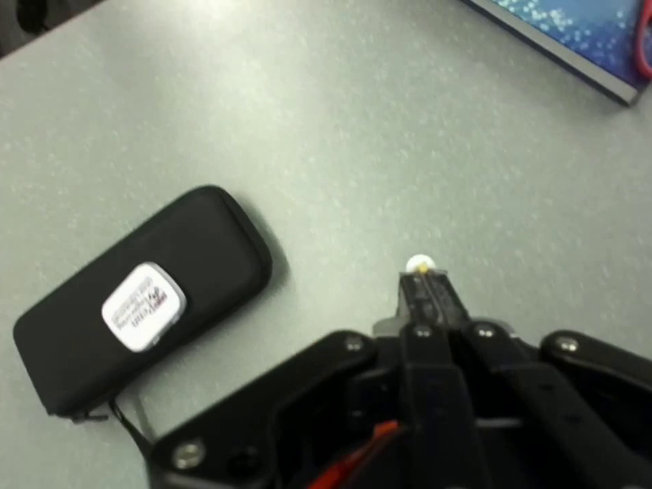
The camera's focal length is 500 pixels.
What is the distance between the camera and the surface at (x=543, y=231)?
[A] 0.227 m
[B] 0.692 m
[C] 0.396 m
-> C
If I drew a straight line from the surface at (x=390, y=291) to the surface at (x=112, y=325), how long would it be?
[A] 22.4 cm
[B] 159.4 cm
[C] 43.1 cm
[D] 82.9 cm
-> A
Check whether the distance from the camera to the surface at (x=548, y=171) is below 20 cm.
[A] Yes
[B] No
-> B
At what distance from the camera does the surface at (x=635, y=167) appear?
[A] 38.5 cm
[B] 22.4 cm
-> A
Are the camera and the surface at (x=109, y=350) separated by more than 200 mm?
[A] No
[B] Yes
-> B
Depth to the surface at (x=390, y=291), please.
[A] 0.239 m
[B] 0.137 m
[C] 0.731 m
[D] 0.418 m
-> D
